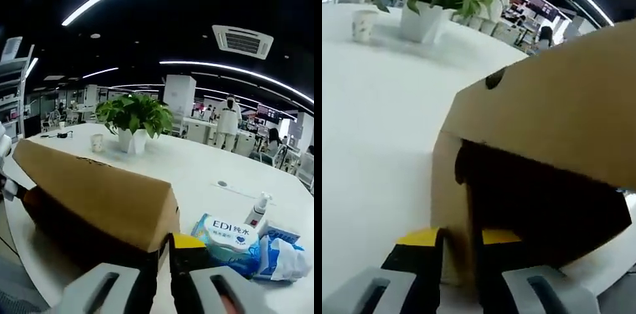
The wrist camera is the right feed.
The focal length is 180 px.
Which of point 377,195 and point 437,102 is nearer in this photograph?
point 377,195

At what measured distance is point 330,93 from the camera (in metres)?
0.188

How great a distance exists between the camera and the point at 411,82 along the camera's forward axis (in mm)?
284

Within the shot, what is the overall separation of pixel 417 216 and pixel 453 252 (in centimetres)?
7.3

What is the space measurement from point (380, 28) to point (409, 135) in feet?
1.582

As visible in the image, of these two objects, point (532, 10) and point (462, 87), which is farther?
point (532, 10)

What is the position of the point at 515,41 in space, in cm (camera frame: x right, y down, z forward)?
(73.0, -207.5, 270.2)

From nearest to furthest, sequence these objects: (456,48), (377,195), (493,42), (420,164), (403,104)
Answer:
(377,195)
(420,164)
(403,104)
(456,48)
(493,42)

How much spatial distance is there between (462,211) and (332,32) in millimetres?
612

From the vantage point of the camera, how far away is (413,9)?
0.299 meters

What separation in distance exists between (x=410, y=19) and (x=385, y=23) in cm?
21.5

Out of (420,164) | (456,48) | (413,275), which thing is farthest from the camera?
(456,48)

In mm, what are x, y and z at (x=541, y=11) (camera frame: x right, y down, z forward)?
(1327, -2705, 2368)

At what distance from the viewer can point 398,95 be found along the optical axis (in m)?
0.249

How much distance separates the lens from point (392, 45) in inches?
13.61

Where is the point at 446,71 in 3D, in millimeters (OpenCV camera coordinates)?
(-69, -191, 360)

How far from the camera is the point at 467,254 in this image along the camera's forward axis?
89 mm

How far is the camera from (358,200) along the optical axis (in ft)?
0.461

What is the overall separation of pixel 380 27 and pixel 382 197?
22.92 inches

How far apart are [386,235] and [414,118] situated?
0.164 metres

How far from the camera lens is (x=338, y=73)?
0.218m

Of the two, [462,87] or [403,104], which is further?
[462,87]

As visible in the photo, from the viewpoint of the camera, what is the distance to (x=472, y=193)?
0.343ft
